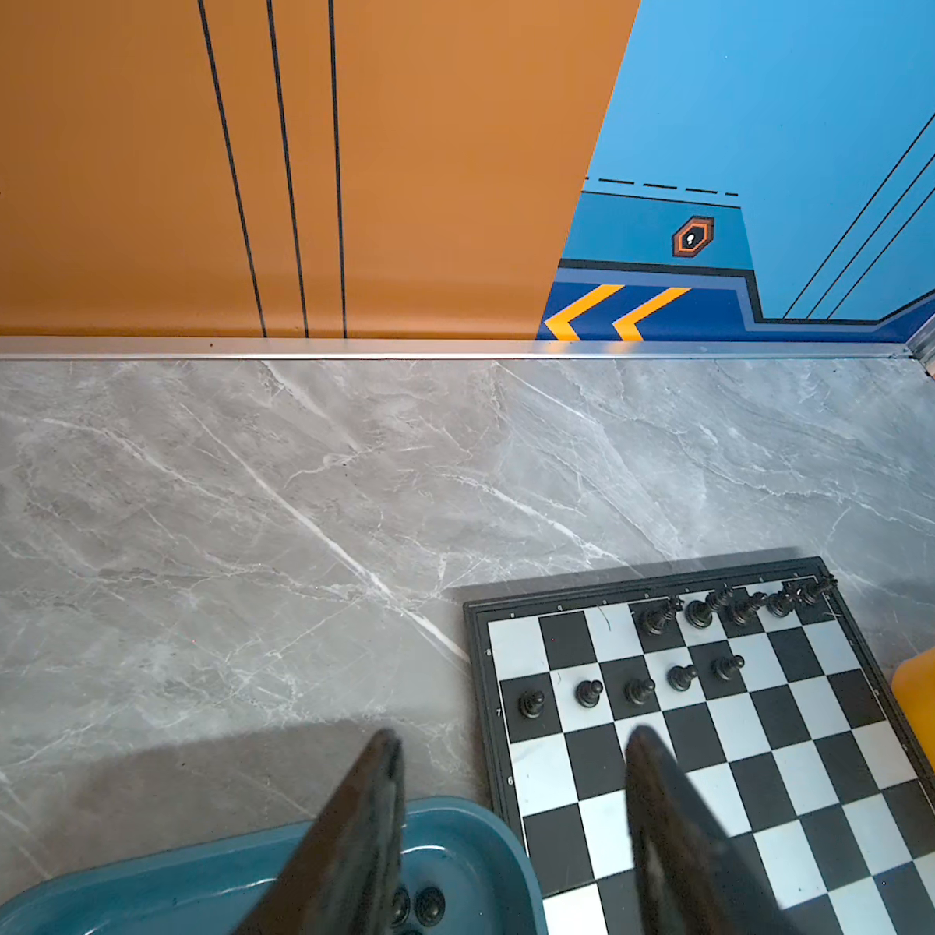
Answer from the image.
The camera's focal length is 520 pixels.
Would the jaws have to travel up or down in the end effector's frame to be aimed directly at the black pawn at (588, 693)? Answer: down
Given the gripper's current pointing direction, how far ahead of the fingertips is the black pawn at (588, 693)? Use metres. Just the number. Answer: 0.175
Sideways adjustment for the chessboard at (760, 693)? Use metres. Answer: right 0.178
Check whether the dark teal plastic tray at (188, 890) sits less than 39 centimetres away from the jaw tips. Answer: Yes.
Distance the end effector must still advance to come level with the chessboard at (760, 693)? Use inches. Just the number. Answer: 7.9
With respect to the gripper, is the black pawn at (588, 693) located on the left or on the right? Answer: right
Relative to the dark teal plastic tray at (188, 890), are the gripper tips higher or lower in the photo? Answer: Higher.
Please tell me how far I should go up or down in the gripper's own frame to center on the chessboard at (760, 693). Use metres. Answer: down 0.220
